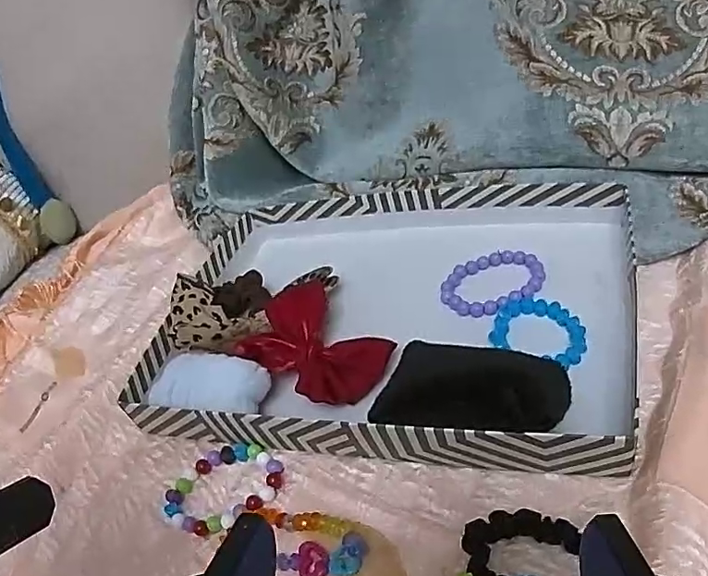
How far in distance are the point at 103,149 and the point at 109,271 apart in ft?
0.911

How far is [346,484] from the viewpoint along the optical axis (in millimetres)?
296

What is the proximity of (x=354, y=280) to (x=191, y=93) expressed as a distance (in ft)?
0.997

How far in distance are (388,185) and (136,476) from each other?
322 millimetres

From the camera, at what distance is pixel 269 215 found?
1.677 feet

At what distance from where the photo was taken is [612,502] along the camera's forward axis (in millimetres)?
238

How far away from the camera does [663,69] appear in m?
0.377

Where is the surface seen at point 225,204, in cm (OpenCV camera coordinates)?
(-13.2, -8.7, 57.3)

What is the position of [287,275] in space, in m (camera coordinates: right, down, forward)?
(-0.055, -0.010, 0.469)

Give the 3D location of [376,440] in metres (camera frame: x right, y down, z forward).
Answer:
(0.011, 0.079, 0.289)

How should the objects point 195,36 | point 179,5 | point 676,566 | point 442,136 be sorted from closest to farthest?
point 676,566
point 442,136
point 195,36
point 179,5

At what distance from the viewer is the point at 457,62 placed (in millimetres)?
458

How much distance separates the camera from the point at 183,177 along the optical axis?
0.595 meters

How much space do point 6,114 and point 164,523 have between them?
81.1 centimetres

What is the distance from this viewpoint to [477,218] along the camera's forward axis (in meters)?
0.442

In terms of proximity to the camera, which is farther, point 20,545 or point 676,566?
point 20,545

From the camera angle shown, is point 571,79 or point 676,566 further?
point 571,79

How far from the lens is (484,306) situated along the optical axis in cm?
36.5

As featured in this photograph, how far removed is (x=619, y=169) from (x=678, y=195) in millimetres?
55

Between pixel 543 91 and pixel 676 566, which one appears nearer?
pixel 676 566

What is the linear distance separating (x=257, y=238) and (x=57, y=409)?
238 millimetres

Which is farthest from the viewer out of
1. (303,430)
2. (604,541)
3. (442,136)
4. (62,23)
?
(62,23)

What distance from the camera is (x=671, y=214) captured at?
38.1 cm
